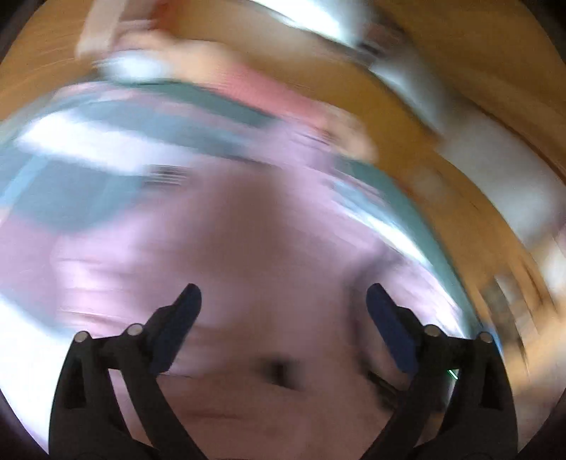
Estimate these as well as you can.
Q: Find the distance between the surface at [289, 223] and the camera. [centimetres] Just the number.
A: 39.8
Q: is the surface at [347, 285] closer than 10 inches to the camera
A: No
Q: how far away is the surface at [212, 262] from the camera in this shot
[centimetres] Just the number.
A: 26.1
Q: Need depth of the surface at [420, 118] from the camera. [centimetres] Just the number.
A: 119.2
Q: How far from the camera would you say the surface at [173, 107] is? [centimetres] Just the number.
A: 52.3
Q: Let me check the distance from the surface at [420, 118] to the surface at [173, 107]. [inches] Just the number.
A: 60.4
